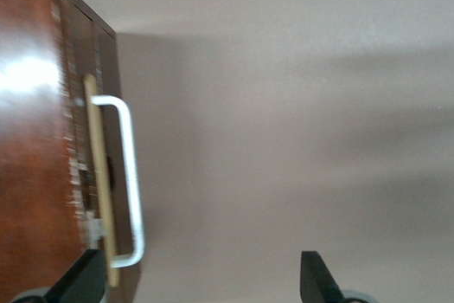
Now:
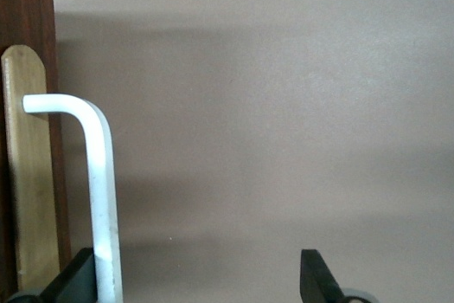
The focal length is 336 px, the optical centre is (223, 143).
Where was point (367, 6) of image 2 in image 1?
[323, 35]
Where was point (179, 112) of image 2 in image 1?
[213, 96]
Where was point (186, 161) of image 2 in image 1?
[217, 126]
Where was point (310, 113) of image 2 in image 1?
[290, 98]
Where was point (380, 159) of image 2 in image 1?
[328, 125]
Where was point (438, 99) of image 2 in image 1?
[360, 90]
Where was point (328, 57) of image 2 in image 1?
[300, 65]
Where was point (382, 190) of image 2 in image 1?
[329, 142]
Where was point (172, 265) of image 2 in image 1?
[208, 188]
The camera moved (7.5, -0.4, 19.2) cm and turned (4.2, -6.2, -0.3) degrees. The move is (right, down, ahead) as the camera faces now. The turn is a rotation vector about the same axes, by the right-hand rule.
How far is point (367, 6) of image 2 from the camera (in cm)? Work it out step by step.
In image 1: (323, 35)
Lens distortion: small
Corrected for the turn = (323, 35) rotated by (-4.2, 6.2, 0.3) degrees = (362, 59)
Parallax in y = 59 − 6 = 53 px
Pixels from centre = 59 − 143 = -84 px
Depth = (focal length × move down − pixels from centre × move ahead) / parallax = (336 × (-0.4) − (-84) × 19.2) / 53 = (-134.4 − (-1612.8)) / 53 = 1478.4 / 53 = 27.9 cm
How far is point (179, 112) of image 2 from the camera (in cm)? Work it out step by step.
In image 1: (213, 96)
Lens distortion: small
Corrected for the turn = (213, 96) rotated by (-4.2, 6.2, 0.3) degrees = (250, 121)
Parallax in x = 250 − 179 = 71 px
Pixels from centre = 250 − 223 = 27 px
Depth = (focal length × move right − pixels from centre × move ahead) / parallax = (336 × 7.5 − 27 × 19.2) / 71 = (2520 − 518.4) / 71 = 2001.6 / 71 = 28.2 cm
